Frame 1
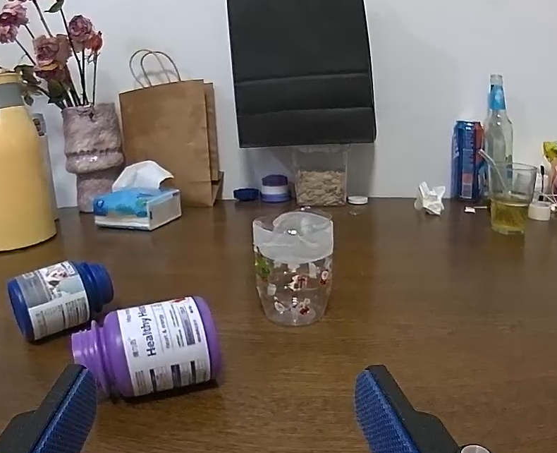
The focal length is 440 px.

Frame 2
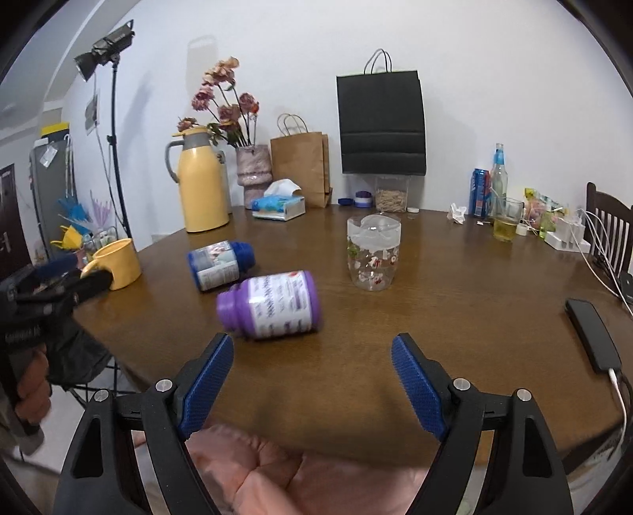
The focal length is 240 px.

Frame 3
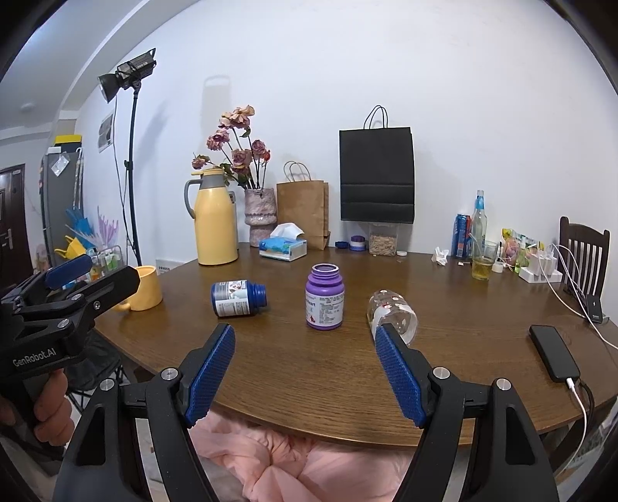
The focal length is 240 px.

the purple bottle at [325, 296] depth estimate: 0.360 metres
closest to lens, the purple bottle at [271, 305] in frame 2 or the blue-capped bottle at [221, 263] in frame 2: the purple bottle
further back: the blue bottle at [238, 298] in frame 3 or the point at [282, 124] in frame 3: the point at [282, 124] in frame 3
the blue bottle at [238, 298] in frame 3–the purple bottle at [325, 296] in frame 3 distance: 0.152 metres
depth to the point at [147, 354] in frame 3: 0.291 metres
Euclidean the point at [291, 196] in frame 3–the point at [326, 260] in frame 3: 0.313 metres
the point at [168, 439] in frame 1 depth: 0.242 metres
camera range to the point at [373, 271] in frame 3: 0.660 metres
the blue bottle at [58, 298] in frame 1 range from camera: 0.351 metres
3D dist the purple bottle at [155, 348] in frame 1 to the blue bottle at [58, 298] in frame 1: 0.146 metres
